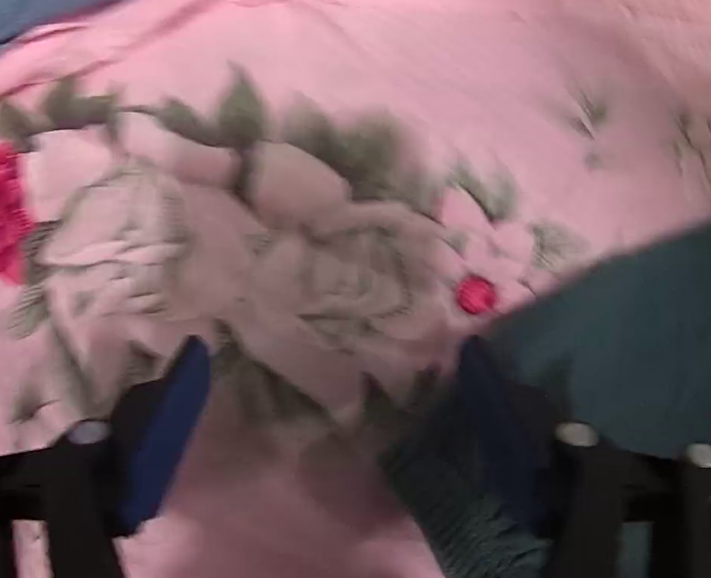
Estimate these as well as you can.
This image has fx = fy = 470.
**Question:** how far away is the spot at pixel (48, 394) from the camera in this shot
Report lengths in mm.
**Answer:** About 133 millimeters.

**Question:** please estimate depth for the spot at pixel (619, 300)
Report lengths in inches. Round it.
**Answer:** About 6 inches.

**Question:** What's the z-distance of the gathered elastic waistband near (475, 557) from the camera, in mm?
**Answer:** About 115 millimeters.

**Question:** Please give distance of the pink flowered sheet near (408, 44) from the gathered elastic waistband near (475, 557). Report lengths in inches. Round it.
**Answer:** About 8 inches.

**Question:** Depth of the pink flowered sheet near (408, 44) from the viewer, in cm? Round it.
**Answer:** About 18 centimeters.

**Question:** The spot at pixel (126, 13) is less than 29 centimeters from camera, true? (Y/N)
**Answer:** Y.

